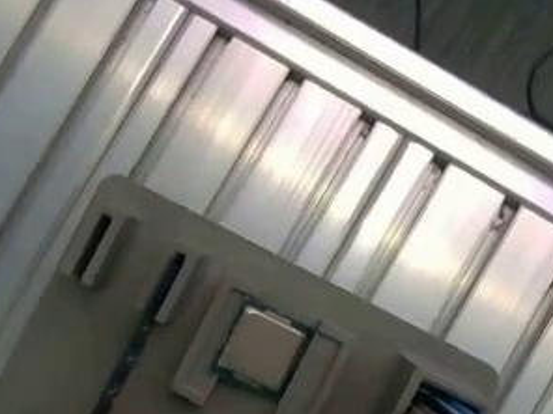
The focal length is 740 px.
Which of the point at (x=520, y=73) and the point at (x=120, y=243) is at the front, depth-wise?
The point at (x=120, y=243).
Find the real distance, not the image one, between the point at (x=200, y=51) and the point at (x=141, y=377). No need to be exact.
Around 16cm.
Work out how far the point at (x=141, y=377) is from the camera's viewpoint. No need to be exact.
Around 34cm.
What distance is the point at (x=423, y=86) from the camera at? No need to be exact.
Around 36cm.
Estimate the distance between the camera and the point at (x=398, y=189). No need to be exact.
Around 35cm.
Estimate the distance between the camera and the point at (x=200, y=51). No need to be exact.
Around 36cm.
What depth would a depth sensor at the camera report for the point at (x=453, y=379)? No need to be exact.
Around 32cm.
